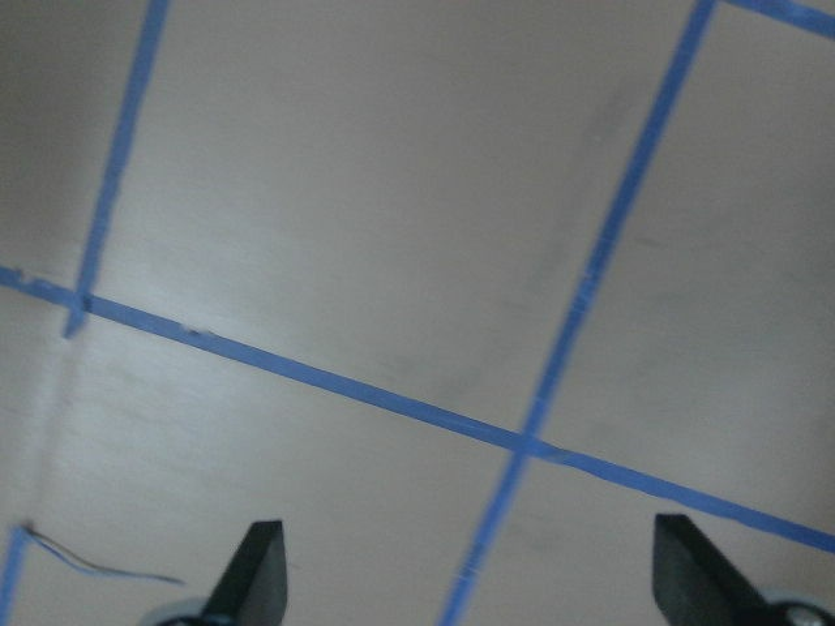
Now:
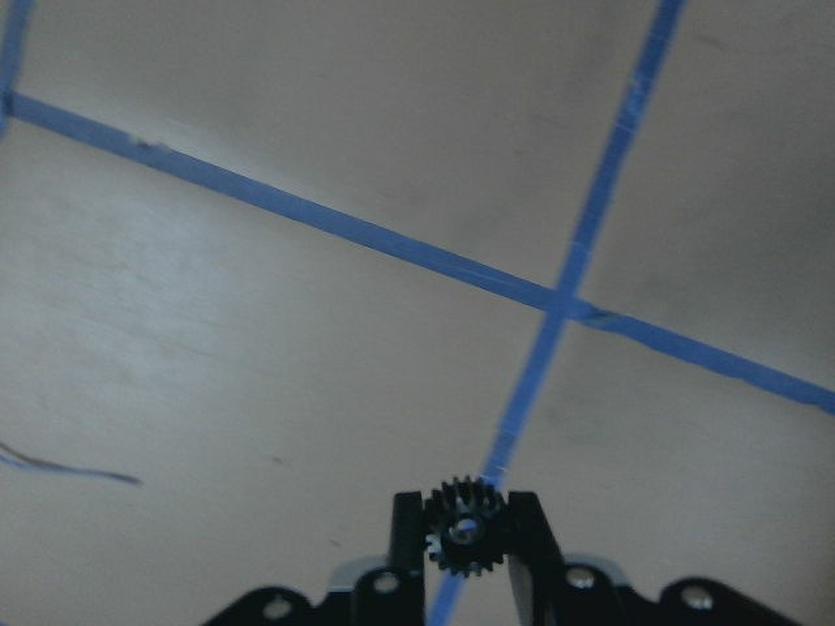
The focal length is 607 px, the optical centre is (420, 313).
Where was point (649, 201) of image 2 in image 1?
[594, 365]
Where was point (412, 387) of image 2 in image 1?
[408, 511]
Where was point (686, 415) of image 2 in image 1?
[629, 528]
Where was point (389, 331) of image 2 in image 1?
[388, 468]
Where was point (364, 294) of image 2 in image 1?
[368, 439]
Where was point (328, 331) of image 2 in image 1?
[339, 469]
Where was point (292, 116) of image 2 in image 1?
[308, 306]
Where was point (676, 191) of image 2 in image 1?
[616, 357]
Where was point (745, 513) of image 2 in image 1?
hidden
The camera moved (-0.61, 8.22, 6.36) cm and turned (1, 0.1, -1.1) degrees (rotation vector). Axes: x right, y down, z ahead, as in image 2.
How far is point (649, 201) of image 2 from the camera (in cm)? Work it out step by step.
Same point in image 1: (594, 365)
Lens distortion: small
With the camera's turn undone = (594, 365) rotated by (-1, -0.1, 1.1) degrees = (592, 379)
Parallax in y = 379 - 201 = 178 px
Pixels from centre = 379 - 313 = 66 px
Depth = (focal length × move down - pixels from centre × move ahead) / parallax = (607 × 8.22 - 66 × 6.36) / 178 = (4989.54 - 419.76) / 178 = 4569.78 / 178 = 25.7 cm
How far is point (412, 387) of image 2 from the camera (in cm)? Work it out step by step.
Same point in image 1: (408, 511)
Lens distortion: small
With the camera's turn undone = (408, 511) rotated by (-1, -0.1, 1.1) degrees = (403, 523)
Parallax in y = 523 - 387 = 136 px
Pixels from centre = 523 - 313 = 210 px
Depth = (focal length × move down - pixels from centre × move ahead) / parallax = (607 × 8.22 - 210 × 6.36) / 136 = (4989.54 - 1335.6) / 136 = 3653.94 / 136 = 26.9 cm
